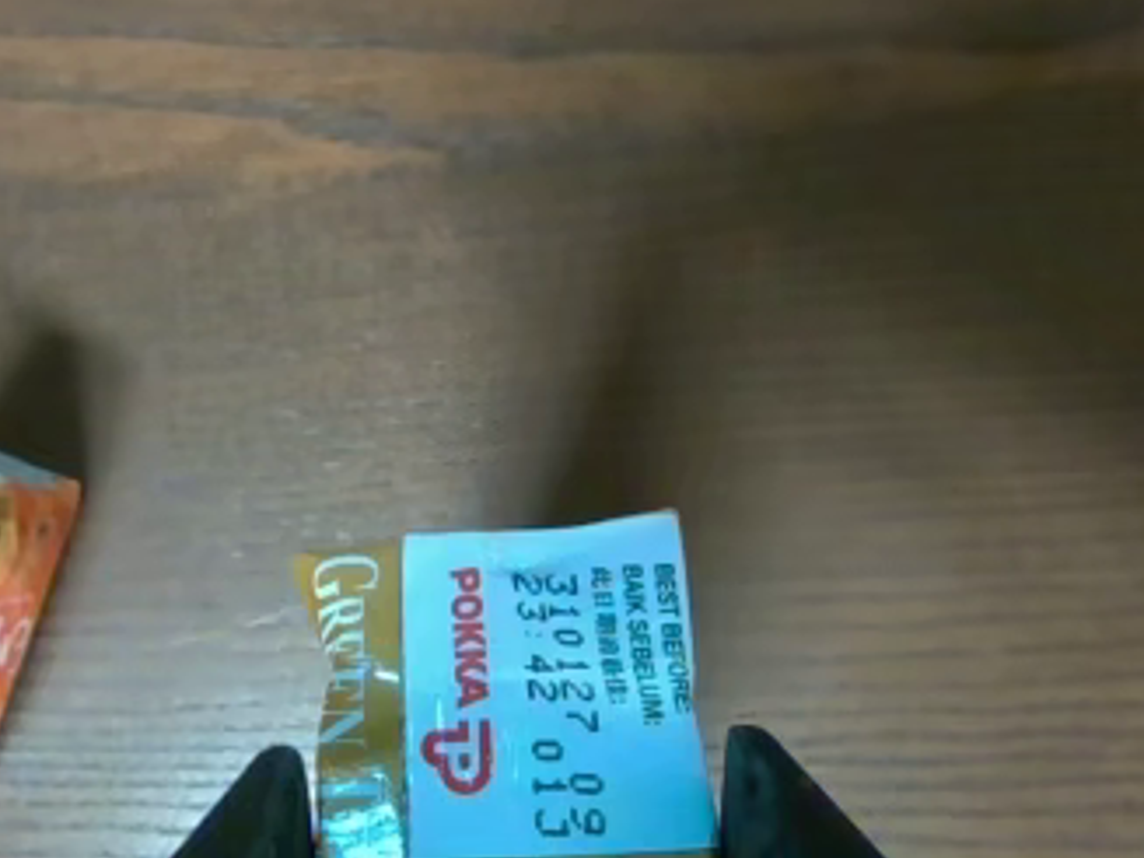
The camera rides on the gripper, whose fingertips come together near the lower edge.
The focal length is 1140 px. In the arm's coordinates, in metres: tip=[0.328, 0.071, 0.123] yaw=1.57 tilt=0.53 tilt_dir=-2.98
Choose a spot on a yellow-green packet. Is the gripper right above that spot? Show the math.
Yellow-green packet: at (516, 800)
Going straight down, the gripper lands at: (491, 839)
Error right in the image: about 0.003 m
Error up in the image: about 0.006 m
Image right, in the arm's axes = (cos(yaw), sin(yaw)) = (cos(1.57), sin(1.57)) = (0.001, 1.000)
Image up, in the arm's axes = (-sin(yaw), cos(yaw)) = (-1.000, 0.001)
Move = error right * image right + error up * image up = 0.003 * (0.001, 1.000) + 0.006 * (-1.000, 0.001) = (-0.006, 0.003) m
Goal = tip + move = (0.328, 0.071) + (-0.006, 0.003) = (0.322, 0.074) m
Length of the move = sqrt((-0.006)^2 + 0.003^2) = 0.007 m
Lined up (within 0.02 m)? 0.007 < 0.02, so yes
